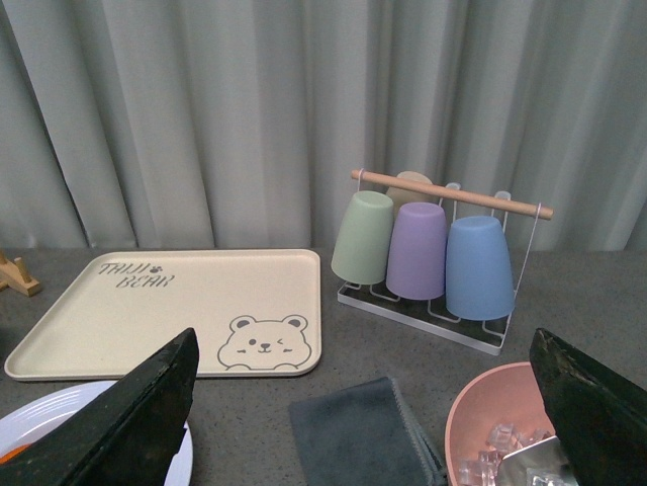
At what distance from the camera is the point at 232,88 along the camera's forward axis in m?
0.584

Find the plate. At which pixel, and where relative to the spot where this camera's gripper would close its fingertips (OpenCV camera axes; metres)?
(40, 410), offset (-0.294, 0.142, 0.302)

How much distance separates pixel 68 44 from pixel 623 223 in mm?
923

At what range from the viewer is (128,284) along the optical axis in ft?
2.099

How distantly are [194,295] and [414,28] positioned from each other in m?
0.513

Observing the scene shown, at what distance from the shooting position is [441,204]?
53.3 centimetres

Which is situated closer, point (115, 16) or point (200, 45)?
point (115, 16)

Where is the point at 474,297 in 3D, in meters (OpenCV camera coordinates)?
(0.172, 0.057, 0.460)

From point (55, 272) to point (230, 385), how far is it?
0.423 meters

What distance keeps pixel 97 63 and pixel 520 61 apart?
0.614 meters

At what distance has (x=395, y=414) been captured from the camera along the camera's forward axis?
16.33 inches

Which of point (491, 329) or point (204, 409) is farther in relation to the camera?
point (491, 329)

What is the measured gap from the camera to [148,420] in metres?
0.076

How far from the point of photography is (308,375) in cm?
47.3

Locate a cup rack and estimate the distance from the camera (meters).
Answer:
[457, 192], 0.499 meters

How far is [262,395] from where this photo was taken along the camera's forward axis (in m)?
0.449

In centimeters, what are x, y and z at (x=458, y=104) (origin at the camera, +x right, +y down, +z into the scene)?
(22.0, -23.3, 65.5)

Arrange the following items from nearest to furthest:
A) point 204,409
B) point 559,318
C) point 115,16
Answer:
point 204,409 → point 115,16 → point 559,318

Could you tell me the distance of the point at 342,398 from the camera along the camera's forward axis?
17.05 inches
